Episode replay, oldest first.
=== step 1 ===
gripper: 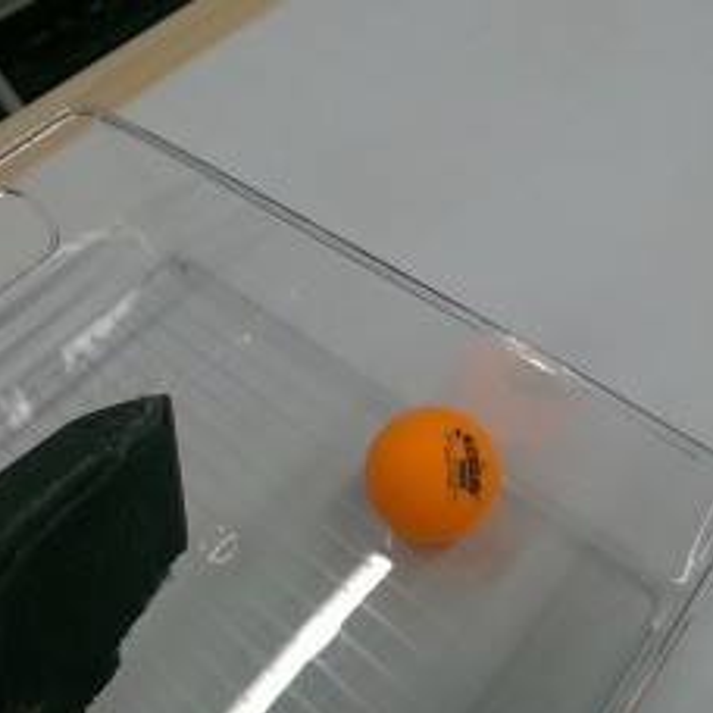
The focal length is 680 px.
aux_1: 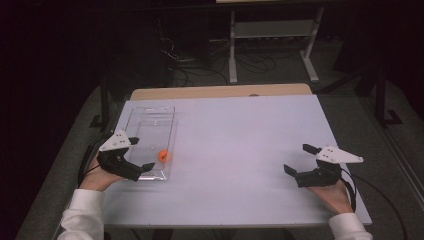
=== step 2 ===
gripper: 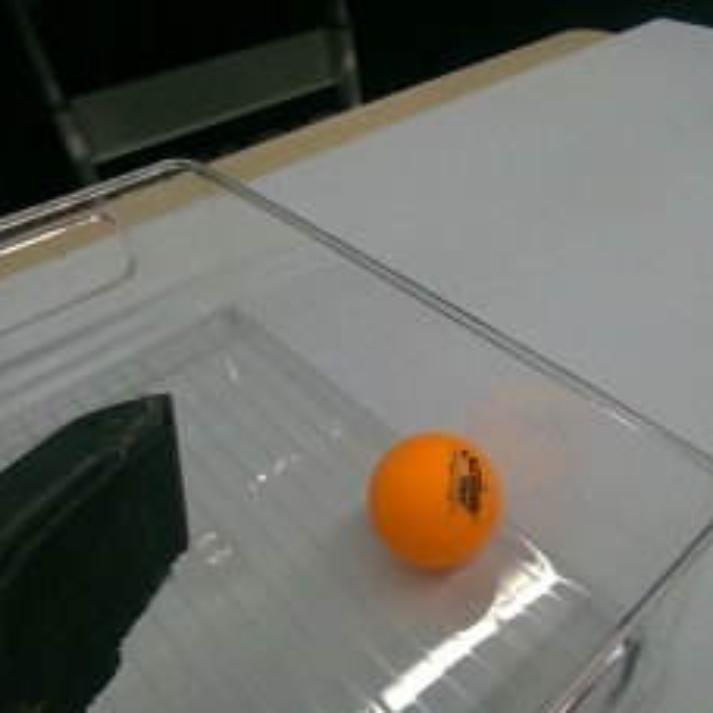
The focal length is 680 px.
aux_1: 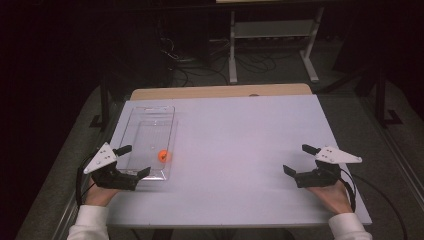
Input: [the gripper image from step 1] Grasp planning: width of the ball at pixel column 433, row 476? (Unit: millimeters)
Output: 39
